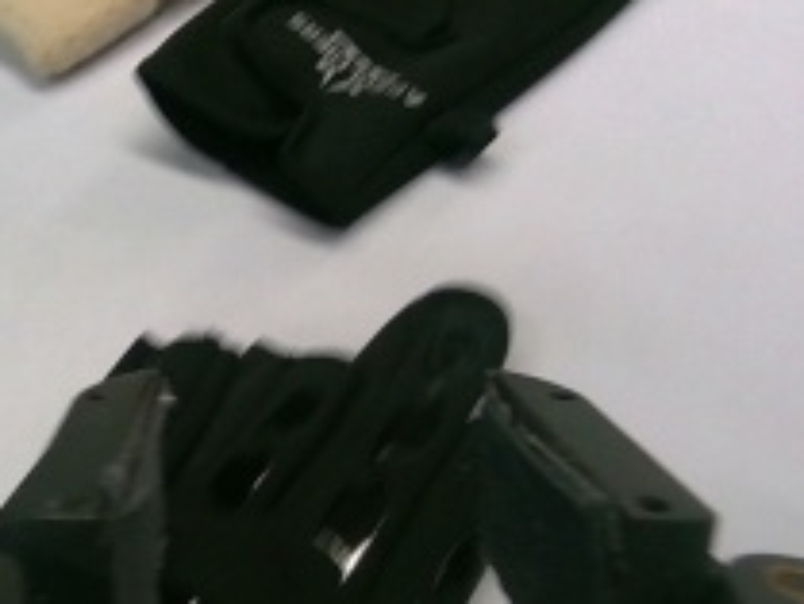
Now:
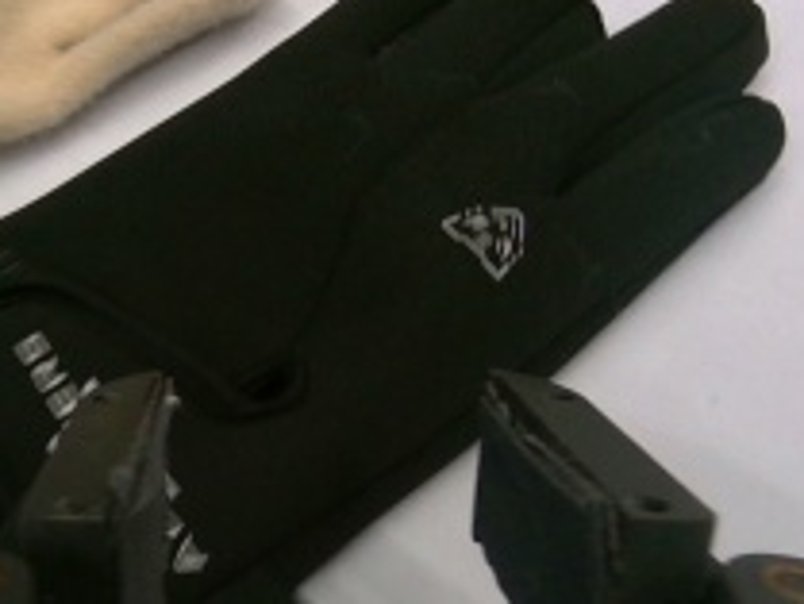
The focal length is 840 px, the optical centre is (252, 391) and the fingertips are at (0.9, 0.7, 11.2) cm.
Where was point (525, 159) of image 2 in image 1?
out of view
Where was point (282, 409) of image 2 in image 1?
[447, 41]
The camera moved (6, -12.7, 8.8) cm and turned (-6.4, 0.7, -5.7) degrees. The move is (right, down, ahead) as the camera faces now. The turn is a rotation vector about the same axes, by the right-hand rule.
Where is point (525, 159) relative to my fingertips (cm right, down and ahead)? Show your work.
Match in image 1: out of view, so can't triangulate
Depth ≈ 15.7 cm
Right of the camera = (x − centre x) × depth ÷ focal length = (525 − 252) × 15.7 ÷ 840 = 5.1 cm
Down from the camera = (y − centre y) × depth ÷ focal length = (159 − 391) × 15.7 ÷ 840 = -4.3 cm
From the fingertips = (right, down, depth) − fingertips = (5.1, -4.3, 15.7) − (0.9, 0.7, 11.2) = (4.2, -5.0, 4.5) cm
Between the fingers? no
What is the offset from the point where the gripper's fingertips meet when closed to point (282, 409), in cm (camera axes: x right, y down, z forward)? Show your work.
Match in image 1: (447, 41)
Lens distortion: small
With the camera's turn undone = (447, 41) rotated by (6.4, -0.7, 5.7) degrees = (487, -51)
Disparity in y = -51 − 409 = -460 px
Pixels from centre = -51 − 391 = -442 px
Depth = (focal length × move down − pixels from centre × move ahead) ÷ disparity = (840 × (-12.7) − (-442) × 8.8) ÷ (-460) = (-10668 − (-3889.6)) ÷ (-460) = -6778.4 ÷ (-460) = 14.7 cm
Right of the camera = (x − centre x) × depth ÷ focal length = (282 − 252) × 14.7 ÷ 840 = 0.5 cm
Down from the camera = (y − centre y) × depth ÷ focal length = (409 − 391) × 14.7 ÷ 840 = 0.3 cm
From the fingertips = (right, down, depth) − fingertips = (0.5, 0.3, 14.7) − (0.9, 0.7, 11.2) = (-0.4, -0.4, 3.5) cm
Between the fingers? no
